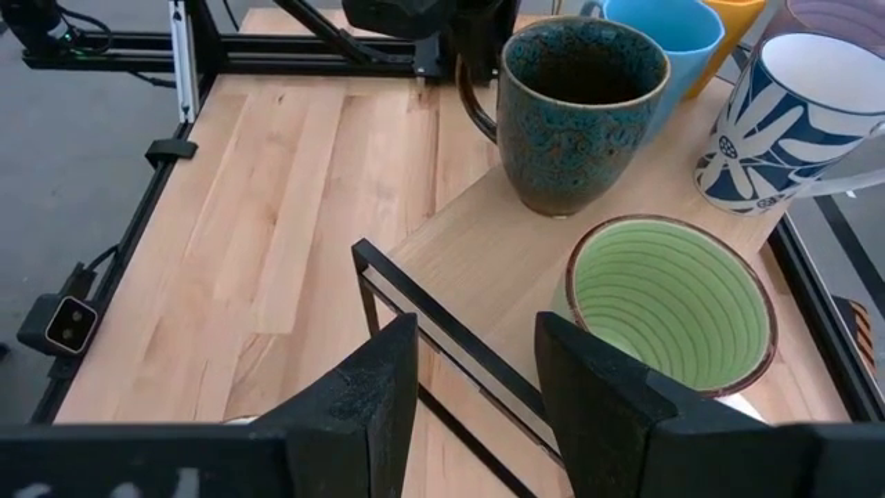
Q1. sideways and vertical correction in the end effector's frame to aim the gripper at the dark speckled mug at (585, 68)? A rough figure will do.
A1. 9 cm right, 7 cm up

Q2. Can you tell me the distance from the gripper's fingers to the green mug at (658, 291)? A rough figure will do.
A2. 16 cm

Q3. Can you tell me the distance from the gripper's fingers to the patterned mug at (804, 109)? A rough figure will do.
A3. 28 cm

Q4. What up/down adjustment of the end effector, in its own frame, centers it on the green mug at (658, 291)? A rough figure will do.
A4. 4 cm down

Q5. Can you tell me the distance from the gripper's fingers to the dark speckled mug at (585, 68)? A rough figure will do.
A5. 26 cm

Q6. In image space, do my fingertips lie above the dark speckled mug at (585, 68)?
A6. no

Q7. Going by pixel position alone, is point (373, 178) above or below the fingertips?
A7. above

